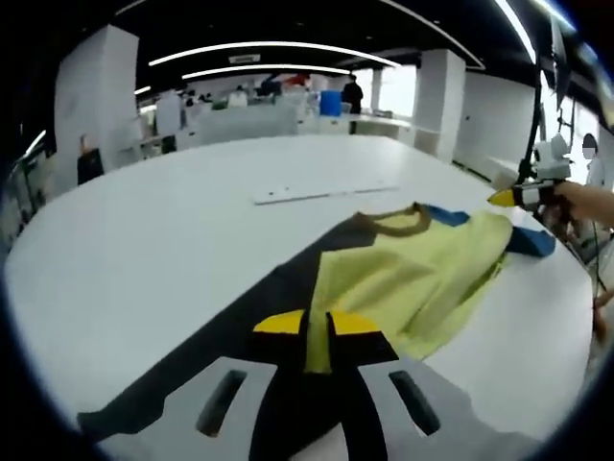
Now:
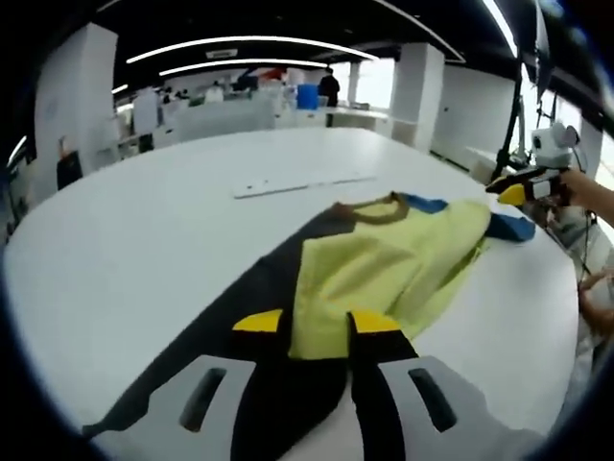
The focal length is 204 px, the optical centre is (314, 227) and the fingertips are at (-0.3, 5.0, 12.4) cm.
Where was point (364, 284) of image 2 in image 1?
[381, 300]
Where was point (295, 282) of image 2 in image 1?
[312, 295]
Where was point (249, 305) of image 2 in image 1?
[262, 315]
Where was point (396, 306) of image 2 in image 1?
[412, 324]
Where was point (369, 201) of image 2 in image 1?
[391, 212]
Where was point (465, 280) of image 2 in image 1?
[484, 297]
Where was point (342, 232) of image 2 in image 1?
[361, 245]
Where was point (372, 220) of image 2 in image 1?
[393, 232]
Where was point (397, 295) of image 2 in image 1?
[414, 312]
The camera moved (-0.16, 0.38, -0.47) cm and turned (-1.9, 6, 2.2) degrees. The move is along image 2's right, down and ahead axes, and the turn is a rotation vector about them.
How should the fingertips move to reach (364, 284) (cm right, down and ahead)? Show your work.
Match in image 1: (381, 300)
Lens distortion: small
Corrected for the turn = (381, 300) rotated by (1.9, -6, -2.2) degrees = (360, 288)
Parallax in x = 360 − 364 = -4 px, too small to triangulate
Depth by eye ≈ 16.0 cm
Right of the camera ≈ 4.0 cm
Down from the camera ≈ 4.7 cm
Offset = (right, down, depth) − fingertips = (4.0, 4.7, 16.0) − (-0.3, 5.0, 12.4) = (4.3, -0.3, 3.6) cm
Between the fingers? no
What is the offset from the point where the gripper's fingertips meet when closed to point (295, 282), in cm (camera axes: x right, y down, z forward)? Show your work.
Match in image 1: (312, 295)
Lens distortion: small
Corrected for the turn = (312, 295) rotated by (1.9, -6, -2.2) degrees = (293, 288)
Parallax in y = 288 − 282 = 6 px, too small to triangulate
Depth by eye ≈ 18.8 cm
Right of the camera ≈ -1.8 cm
Down from the camera ≈ 5.3 cm
Offset = (right, down, depth) − fingertips = (-1.8, 5.3, 18.8) − (-0.3, 5.0, 12.4) = (-1.5, 0.3, 6.4) cm
Between the fingers? no
